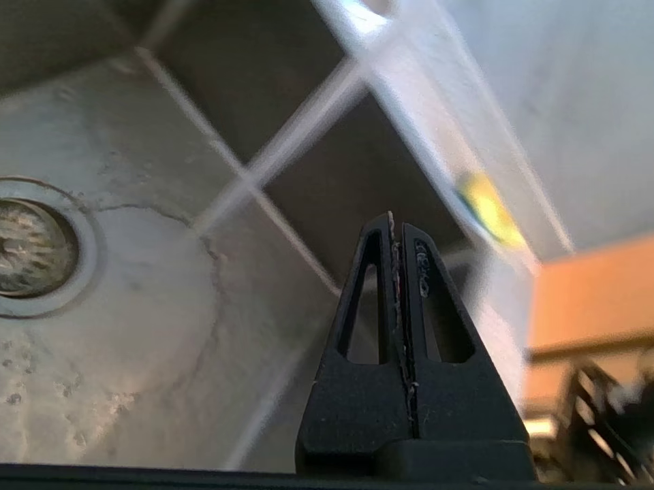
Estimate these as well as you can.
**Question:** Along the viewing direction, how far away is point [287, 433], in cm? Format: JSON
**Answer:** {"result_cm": 47.8}

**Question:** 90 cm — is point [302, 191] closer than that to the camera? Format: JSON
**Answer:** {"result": true}

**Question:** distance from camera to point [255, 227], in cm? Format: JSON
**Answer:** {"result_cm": 57.4}

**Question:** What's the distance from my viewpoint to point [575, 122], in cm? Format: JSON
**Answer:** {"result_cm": 49.5}

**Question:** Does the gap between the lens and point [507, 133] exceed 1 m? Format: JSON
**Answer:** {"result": false}

